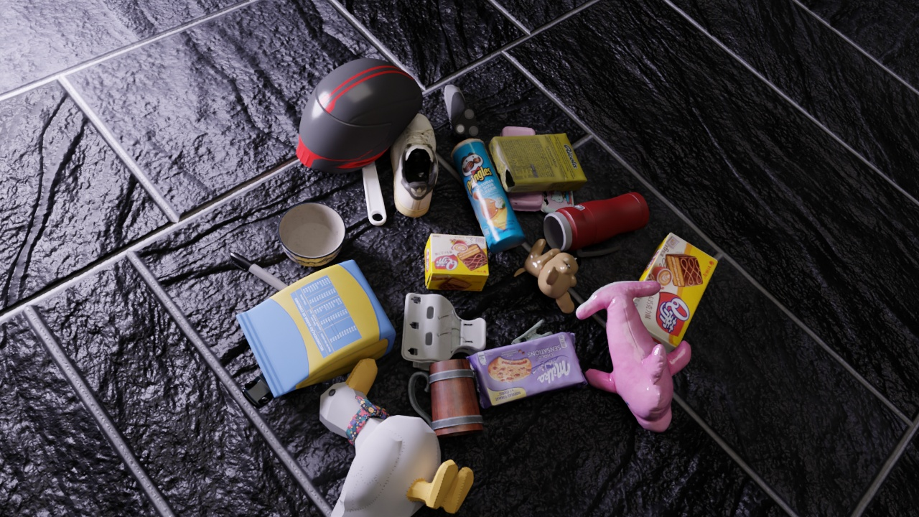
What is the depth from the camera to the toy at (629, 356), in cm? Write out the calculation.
Edges: (646, 280), (647, 430)
True span parallel to the image plane ≈ 25.0 cm
Span in the image = √((647 - 646)² + (430 - 280)²) = 150 px
Focal length ≈ 660 px
Distance = focal length × true span / span in the image = 660 × 25.0 / 150 = 110.0 cm
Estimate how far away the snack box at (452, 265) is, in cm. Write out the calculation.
Edges: (424, 262), (488, 262)
True span parallel to the image plane ≈ 11.5 cm
Span in the image = 488 - 424 = 64 px
Distance = focal length × true span / span in the image = 660 × 11.5 / 64 = 118.6 cm
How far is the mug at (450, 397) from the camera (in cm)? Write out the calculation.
Edges: (446, 359), (446, 436)
True span parallel to the image plane ≈ 12.2 cm
Span in the image = 436 - 359 = 77 px
Distance = focal length × true span / span in the image = 660 × 12.2 / 77 = 104.6 cm
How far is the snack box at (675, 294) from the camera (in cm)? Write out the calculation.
Edges: (695, 246), (652, 336)
True span parallel to the image plane ≈ 18.8 cm
Span in the image = √((695 - 652)² + (336 - 246)²) = 100 px
Distance = focal length × true span / span in the image = 660 × 18.8 / 100 = 124.1 cm
